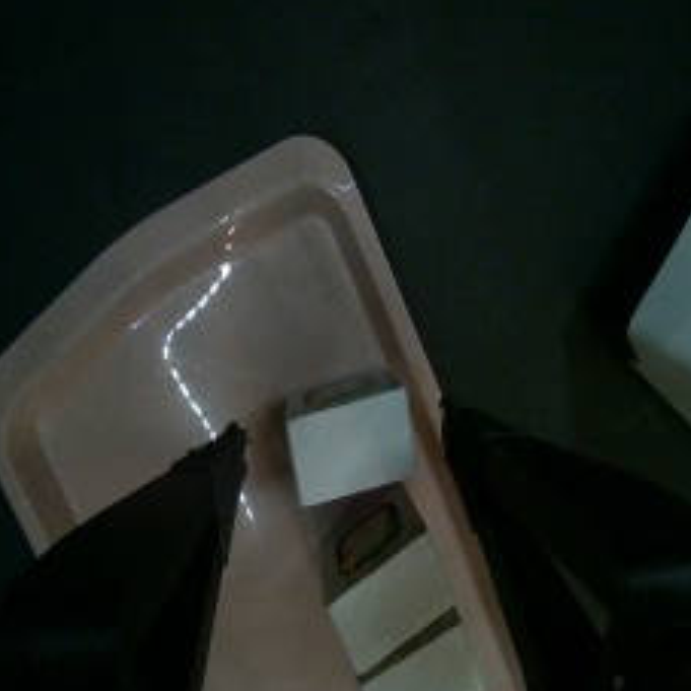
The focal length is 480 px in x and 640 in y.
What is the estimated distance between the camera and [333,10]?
18.3 cm

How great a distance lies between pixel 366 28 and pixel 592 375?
0.138m

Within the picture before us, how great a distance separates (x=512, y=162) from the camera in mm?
189

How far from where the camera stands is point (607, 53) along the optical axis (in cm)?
18.7

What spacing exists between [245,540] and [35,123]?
0.149 m

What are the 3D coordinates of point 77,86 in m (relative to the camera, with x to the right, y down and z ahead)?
(-0.103, -0.075, 0.181)

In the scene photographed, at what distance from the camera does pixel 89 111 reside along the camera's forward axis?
182mm

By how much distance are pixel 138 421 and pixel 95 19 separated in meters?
0.117

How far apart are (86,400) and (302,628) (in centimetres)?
11.5

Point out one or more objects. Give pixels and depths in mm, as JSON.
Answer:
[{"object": "plate", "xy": [126, 369], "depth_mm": 189}]

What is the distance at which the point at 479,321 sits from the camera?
0.639 ft

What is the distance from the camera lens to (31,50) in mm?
180

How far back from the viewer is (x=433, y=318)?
0.637 feet

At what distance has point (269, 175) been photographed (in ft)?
0.584

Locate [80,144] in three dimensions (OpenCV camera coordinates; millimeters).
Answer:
(-103, -59, 183)
